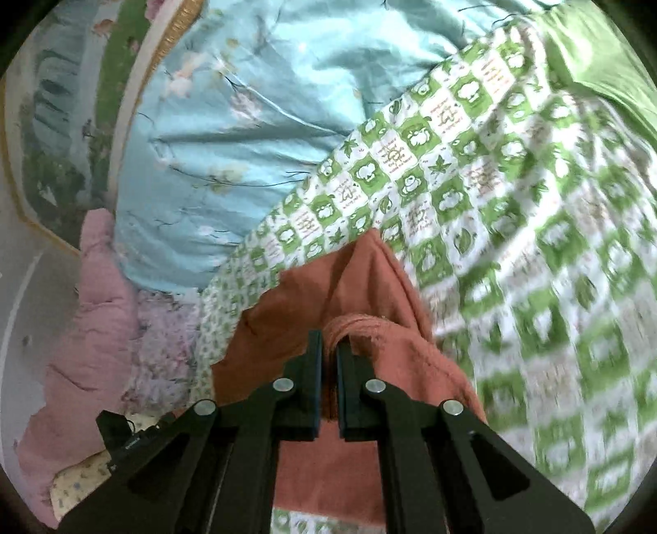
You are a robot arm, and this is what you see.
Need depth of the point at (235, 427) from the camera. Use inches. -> 2.4in
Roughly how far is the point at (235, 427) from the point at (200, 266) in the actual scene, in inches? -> 22.9in
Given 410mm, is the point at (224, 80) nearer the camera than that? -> yes
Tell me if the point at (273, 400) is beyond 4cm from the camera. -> yes
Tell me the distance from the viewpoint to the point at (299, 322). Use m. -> 0.331m
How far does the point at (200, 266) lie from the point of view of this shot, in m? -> 0.569m
